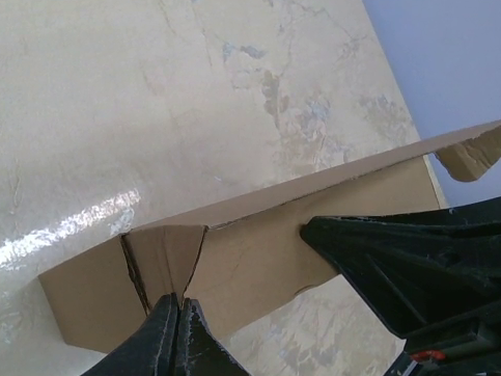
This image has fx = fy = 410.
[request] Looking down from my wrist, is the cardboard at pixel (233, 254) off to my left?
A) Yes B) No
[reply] B
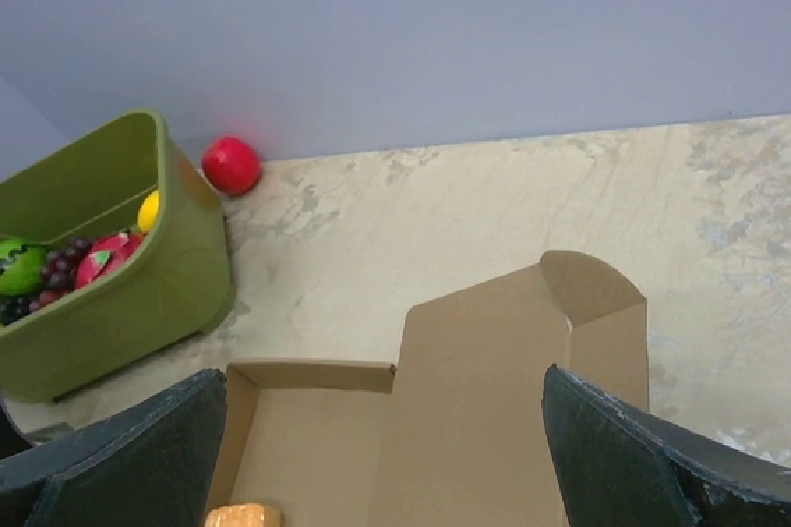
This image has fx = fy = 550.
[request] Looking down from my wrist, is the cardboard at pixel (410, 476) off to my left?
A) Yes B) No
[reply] B
